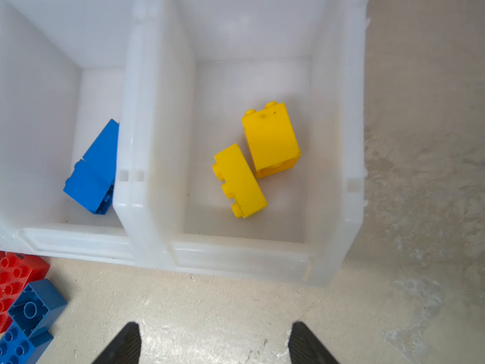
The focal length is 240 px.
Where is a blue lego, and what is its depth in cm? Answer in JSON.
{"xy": [90, 184], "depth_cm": 20.6}
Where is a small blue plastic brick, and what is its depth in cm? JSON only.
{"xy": [39, 306], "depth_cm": 20.6}
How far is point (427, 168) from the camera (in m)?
0.177
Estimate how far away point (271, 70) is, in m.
0.202
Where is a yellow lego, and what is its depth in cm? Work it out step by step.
Location: (268, 130)
Opposite edges: (248, 145), (293, 131)
Apparent size = √((293 − 248)² + (145 − 131)²) = 47 px
Actual size ≈ 3.2 cm
Distance = focal length × actual size ÷ apparent size = 240 × 3.2 ÷ 47 = 16.3 cm
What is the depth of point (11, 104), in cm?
17.3
